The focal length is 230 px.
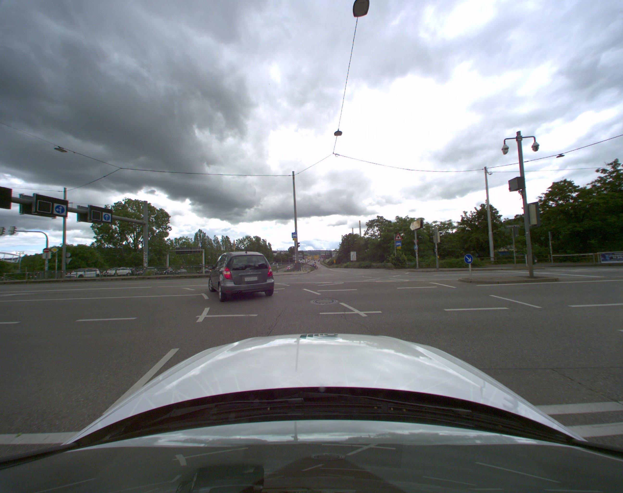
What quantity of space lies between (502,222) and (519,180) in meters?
23.1

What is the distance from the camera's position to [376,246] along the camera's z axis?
1641 inches

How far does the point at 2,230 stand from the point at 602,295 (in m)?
51.9

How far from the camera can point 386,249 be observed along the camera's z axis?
1628 inches

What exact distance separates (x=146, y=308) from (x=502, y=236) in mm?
36688

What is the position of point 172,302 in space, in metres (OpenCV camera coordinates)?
(-4.66, 1.84, 7.57)

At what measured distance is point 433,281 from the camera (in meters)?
10.2

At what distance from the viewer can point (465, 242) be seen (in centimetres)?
3156

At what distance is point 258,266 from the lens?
7.38m

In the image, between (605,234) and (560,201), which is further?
(560,201)

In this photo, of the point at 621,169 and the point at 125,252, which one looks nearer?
the point at 621,169

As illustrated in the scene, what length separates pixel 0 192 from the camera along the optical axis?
43.5 feet

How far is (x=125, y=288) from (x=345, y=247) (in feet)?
229

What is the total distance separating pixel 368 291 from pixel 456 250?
27187 millimetres

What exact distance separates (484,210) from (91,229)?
254 ft

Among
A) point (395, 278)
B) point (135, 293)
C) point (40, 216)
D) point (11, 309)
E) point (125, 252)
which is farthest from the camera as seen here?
point (125, 252)

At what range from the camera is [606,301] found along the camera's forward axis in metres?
5.79

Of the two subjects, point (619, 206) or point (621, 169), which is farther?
point (621, 169)

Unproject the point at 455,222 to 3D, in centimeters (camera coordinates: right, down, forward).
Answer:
(2269, -363, 3784)

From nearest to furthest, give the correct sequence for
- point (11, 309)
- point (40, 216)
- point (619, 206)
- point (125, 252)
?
point (11, 309) < point (40, 216) < point (619, 206) < point (125, 252)

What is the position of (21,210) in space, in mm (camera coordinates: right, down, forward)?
(-18900, -2194, 14986)

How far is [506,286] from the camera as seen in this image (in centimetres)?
823

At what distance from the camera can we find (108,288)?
43.4ft
